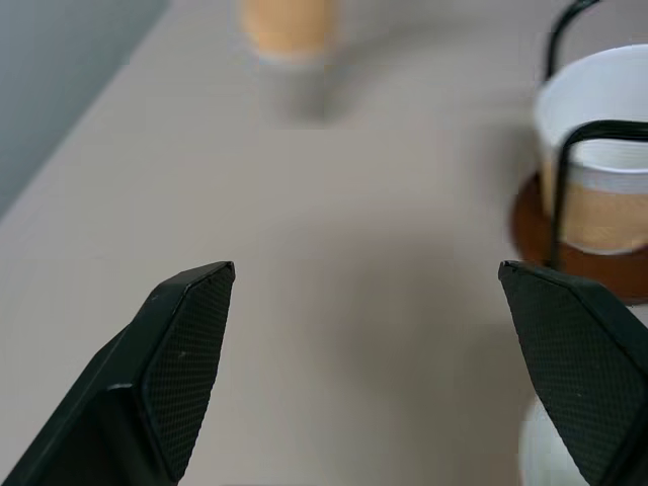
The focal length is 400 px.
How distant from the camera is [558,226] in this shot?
222mm

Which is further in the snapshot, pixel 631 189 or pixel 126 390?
pixel 631 189

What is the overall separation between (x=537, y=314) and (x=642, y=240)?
0.594ft

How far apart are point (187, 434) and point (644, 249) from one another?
0.256 metres

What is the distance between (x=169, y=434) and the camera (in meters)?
0.066

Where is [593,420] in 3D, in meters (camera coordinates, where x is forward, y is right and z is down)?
(0.068, 0.047, 0.031)

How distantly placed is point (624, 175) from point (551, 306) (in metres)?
0.130

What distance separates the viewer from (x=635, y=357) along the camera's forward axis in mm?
60

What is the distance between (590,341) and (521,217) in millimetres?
212

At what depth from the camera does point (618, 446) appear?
63 mm

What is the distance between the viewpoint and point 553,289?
0.081 m

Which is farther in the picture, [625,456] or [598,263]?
[598,263]

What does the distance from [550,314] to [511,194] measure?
0.219 metres

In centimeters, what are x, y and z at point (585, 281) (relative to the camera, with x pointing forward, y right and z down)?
(7.8, 5.2, 0.7)

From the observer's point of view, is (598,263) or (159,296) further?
(598,263)

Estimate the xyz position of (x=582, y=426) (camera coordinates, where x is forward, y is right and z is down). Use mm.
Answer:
(71, 47, 33)

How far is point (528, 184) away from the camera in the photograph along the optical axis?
27.2cm

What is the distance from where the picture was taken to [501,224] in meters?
0.270

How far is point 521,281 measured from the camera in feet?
0.309

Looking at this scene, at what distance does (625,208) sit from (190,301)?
207 mm

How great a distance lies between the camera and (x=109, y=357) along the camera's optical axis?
0.062m
